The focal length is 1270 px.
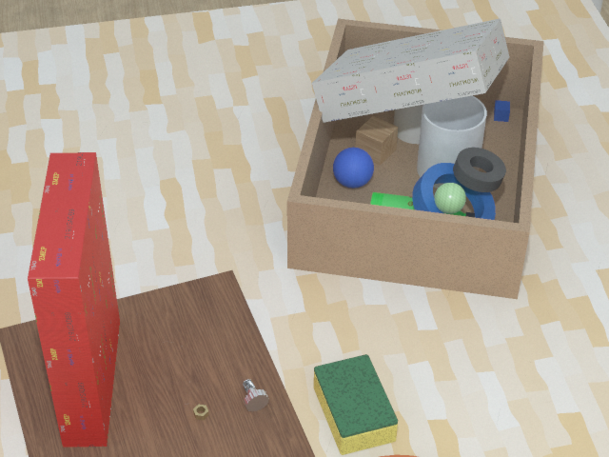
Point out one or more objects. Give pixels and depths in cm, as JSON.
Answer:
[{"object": "box", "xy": [75, 298], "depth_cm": 127.5}]

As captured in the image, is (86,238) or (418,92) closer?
(86,238)

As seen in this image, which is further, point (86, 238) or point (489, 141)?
point (489, 141)

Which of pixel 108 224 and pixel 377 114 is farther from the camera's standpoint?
pixel 377 114

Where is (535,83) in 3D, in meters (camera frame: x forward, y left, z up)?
(1.750, -0.319, 0.201)

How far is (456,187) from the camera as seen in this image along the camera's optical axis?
5.231ft

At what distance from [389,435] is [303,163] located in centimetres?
38.1

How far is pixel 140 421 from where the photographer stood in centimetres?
147.6

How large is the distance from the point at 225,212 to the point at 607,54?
692 millimetres

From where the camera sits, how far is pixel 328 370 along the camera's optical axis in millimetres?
1485

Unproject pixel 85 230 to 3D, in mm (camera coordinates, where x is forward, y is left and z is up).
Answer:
(1304, 226, -2)

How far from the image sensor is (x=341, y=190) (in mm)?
1763

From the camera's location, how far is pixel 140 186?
5.810 ft

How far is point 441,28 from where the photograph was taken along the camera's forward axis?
2.05 meters

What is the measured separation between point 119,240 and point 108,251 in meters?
0.21

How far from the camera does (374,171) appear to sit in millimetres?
1792

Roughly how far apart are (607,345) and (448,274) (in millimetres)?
215

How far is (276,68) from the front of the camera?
196.8 cm
